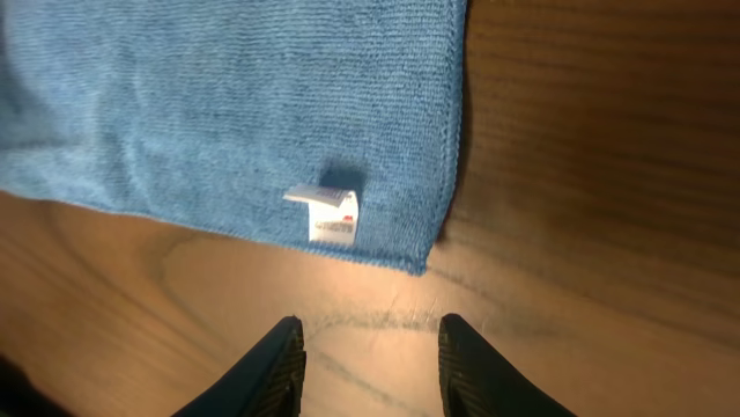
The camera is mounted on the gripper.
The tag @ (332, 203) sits 2in from the gripper's fingertips.
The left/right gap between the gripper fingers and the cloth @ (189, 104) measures 3in left.
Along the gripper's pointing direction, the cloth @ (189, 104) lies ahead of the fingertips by 4in.
